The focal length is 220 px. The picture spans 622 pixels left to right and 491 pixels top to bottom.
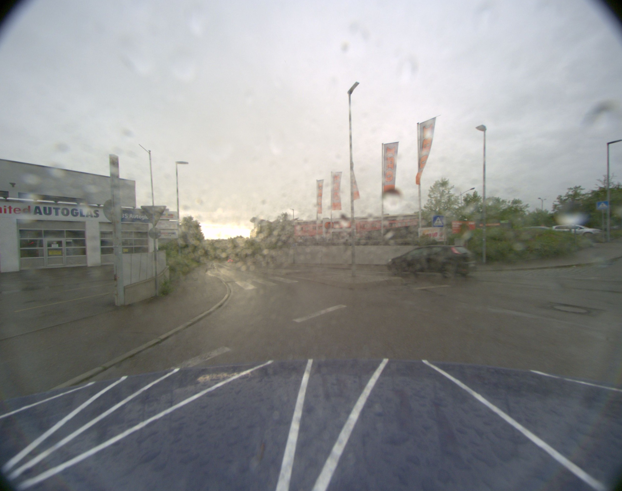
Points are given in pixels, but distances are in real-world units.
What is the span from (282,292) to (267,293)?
629mm

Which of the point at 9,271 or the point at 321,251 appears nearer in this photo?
the point at 9,271

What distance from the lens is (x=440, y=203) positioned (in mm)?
34126

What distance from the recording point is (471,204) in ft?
136

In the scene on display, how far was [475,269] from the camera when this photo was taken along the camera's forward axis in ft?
28.5

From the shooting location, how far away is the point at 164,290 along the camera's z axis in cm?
828

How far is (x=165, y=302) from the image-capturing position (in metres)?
7.69

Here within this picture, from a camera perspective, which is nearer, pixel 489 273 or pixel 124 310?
pixel 124 310

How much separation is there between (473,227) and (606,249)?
772 cm

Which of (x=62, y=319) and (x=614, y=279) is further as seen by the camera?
(x=614, y=279)

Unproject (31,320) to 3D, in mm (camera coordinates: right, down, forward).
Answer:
(-6496, 1745, 5164)

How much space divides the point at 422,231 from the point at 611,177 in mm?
20184

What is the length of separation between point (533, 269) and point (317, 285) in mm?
10904

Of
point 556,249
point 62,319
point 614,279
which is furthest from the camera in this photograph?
point 556,249

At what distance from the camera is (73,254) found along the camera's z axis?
16690 mm

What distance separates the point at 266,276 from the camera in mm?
16317

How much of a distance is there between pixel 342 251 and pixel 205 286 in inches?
576

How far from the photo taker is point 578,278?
8771 millimetres

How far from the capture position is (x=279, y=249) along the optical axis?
4036 centimetres

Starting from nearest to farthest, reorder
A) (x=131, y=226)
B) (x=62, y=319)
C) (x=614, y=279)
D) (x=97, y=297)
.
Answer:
1. (x=62, y=319)
2. (x=97, y=297)
3. (x=614, y=279)
4. (x=131, y=226)

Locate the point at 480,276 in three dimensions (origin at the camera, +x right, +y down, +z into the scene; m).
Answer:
(6.48, 1.21, 8.51)

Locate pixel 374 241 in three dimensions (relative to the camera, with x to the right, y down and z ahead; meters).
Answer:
(5.79, -0.37, 20.30)

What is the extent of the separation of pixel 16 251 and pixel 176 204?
1088 centimetres
